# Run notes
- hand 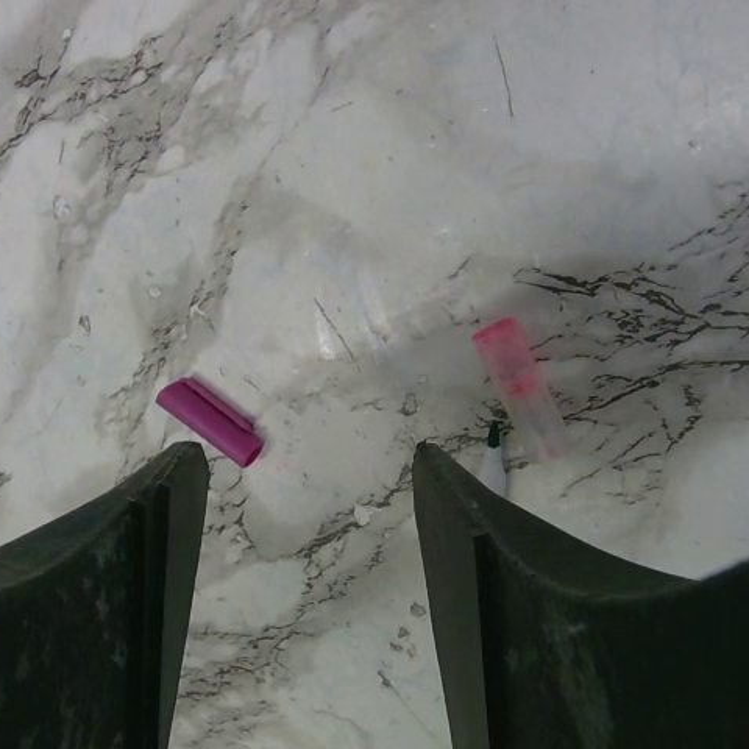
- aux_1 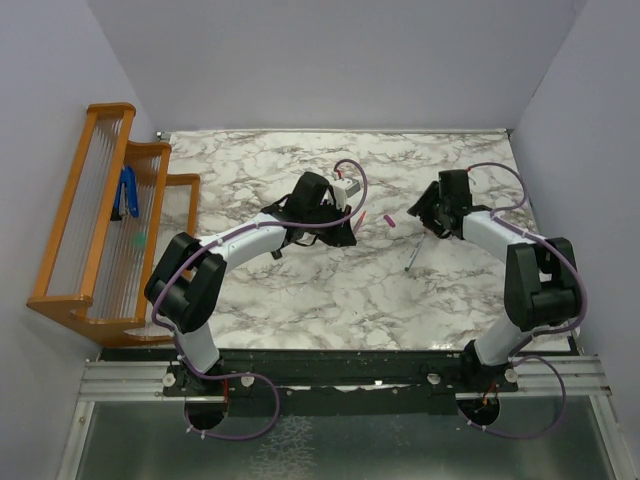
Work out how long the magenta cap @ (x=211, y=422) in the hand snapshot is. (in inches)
1.6 inches.

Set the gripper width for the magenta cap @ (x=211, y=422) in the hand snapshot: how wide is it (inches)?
0.6 inches.

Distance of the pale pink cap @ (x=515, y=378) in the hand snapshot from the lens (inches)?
6.7 inches.

